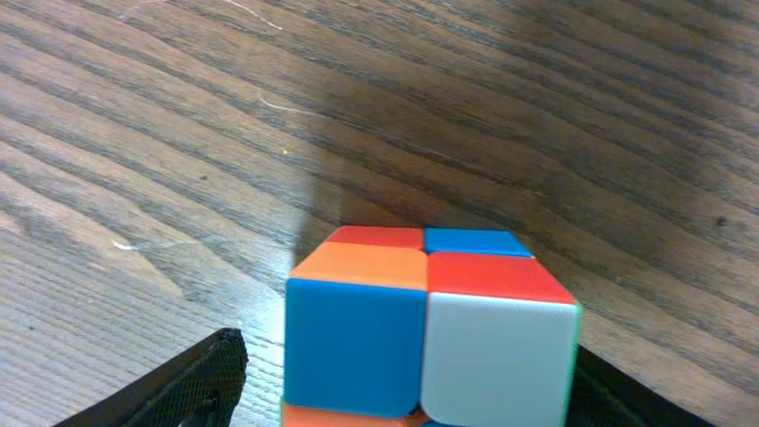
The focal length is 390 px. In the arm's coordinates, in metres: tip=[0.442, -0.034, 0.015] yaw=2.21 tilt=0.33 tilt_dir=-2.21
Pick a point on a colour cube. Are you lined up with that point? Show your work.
Colour cube: at (433, 319)
Where the gripper would land: (378, 350)
Offset right in the picture: about 0.011 m
Offset up in the picture: about 0.020 m
Picture right, in the arm's axes = (cos(yaw), sin(yaw)) = (cos(2.21), sin(2.21)) = (-0.597, 0.803)
Picture up, in the arm's axes = (-sin(yaw), cos(yaw)) = (-0.803, -0.597)
Move = offset right * picture right + offset up * picture up = 0.011 * (-0.597, 0.803) + 0.020 * (-0.803, -0.597) = (-0.023, -0.003) m
Goal = tip + move = (0.442, -0.034) + (-0.023, -0.003) = (0.419, -0.037) m
Distance to move = sqrt((-0.023)^2 + (-0.003)^2) = 0.023 m
Lined up (within 0.02 m)? 0.023 >= 0.02, so no
